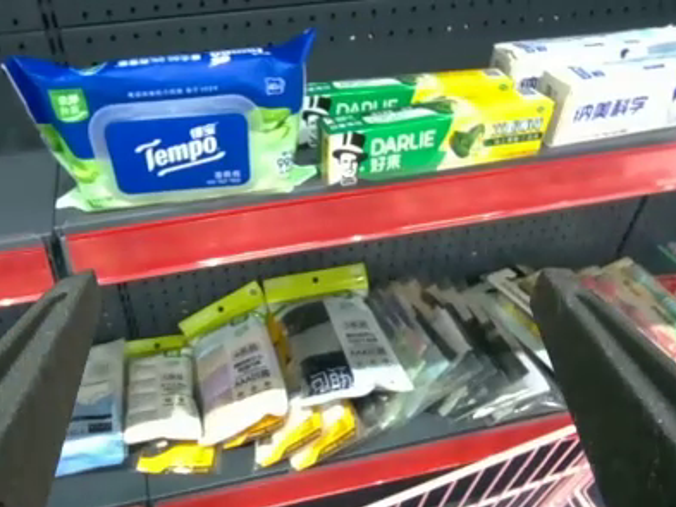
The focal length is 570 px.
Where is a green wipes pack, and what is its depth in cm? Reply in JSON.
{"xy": [165, 128], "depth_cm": 38.1}
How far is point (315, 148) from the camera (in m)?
0.452
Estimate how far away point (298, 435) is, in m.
0.796
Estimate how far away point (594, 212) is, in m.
0.963
